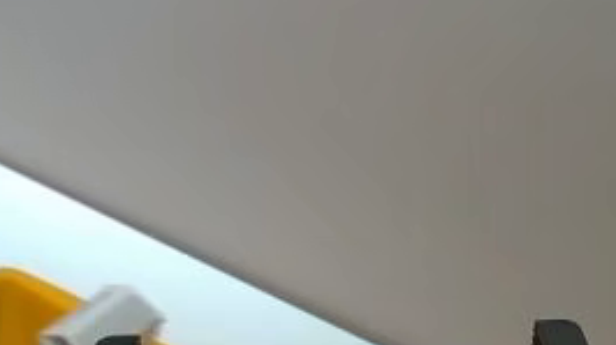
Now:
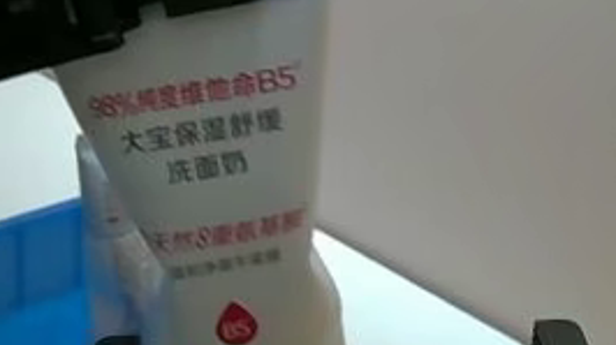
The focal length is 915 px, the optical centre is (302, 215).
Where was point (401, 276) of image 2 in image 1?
[108, 215]
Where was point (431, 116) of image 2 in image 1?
[127, 56]
